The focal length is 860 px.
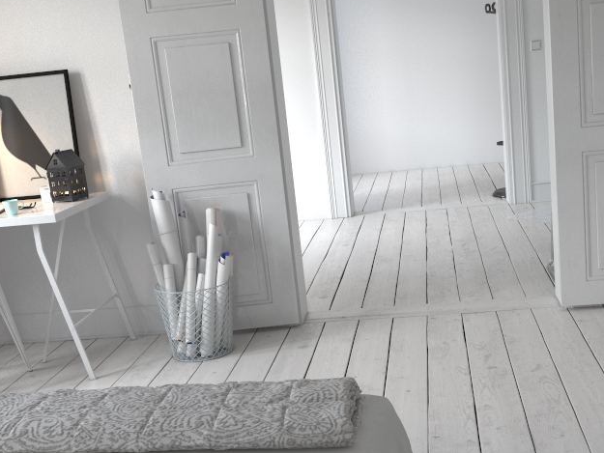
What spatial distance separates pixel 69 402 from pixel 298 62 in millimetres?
5538

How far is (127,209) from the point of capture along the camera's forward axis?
441cm

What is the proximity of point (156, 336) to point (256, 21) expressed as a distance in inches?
66.0

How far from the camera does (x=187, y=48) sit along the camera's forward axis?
4.10 m

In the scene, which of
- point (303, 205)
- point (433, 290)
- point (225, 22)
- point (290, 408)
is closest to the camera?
point (290, 408)

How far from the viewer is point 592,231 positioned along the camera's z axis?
405 cm

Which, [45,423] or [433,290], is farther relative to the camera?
[433,290]

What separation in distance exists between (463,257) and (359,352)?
1.79 meters

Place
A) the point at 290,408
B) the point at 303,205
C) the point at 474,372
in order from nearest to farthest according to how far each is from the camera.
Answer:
the point at 290,408, the point at 474,372, the point at 303,205

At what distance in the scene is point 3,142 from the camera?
4.36 meters

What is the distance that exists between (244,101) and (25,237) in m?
1.39

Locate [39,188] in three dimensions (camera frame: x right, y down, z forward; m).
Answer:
(-1.32, -0.19, 4.36)

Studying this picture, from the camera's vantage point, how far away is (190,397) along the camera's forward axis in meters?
1.90

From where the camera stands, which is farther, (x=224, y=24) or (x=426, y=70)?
(x=426, y=70)

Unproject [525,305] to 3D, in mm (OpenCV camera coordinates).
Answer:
(1131, 401, 4288)

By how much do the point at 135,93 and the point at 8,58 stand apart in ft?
2.39

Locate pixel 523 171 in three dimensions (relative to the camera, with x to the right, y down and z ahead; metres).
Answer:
(1.84, -0.46, 7.06)

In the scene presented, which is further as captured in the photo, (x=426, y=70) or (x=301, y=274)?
(x=426, y=70)

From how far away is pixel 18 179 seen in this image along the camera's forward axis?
14.4 ft

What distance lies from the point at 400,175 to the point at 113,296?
224 inches

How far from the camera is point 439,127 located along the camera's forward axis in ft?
32.3

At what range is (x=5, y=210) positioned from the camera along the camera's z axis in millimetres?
4044

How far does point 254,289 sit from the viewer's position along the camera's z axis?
431cm
